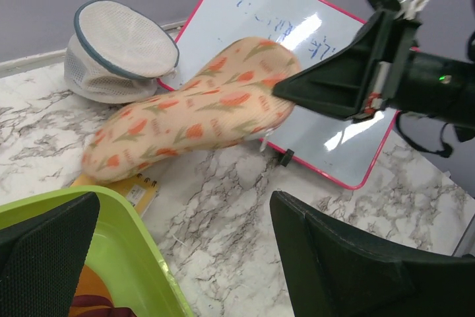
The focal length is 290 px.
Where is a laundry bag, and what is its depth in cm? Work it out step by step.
Pixel: (122, 53)
Endpoints: (69, 42), (174, 67)
Span in the image = √((174 - 69)² + (67 - 42)²) = 108 px
Actual span ≈ 15.6 cm
Depth = focal length · actual span / span in the image = 290 · 15.6 / 108 = 41.9 cm
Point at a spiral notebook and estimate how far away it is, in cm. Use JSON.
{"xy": [138, 187], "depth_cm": 42.0}
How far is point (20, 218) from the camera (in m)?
0.316
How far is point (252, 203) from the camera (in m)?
0.465
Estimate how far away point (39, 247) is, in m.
0.092
